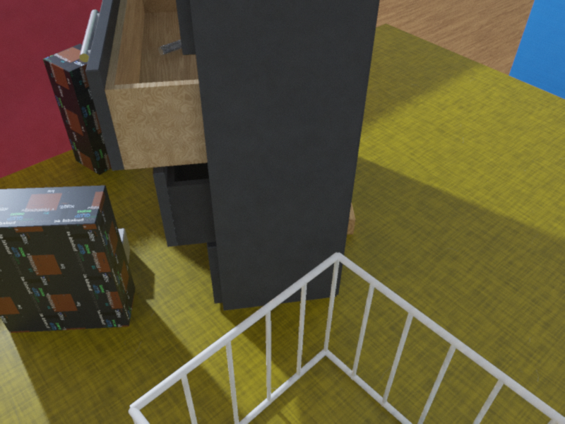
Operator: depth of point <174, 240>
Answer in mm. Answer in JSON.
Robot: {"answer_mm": 611}
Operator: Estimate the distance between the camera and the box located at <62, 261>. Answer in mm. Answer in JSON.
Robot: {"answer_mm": 589}
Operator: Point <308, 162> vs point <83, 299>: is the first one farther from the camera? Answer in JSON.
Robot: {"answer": false}
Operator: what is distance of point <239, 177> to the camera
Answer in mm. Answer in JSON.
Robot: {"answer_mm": 551}
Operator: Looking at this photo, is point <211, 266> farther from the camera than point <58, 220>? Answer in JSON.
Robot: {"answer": true}
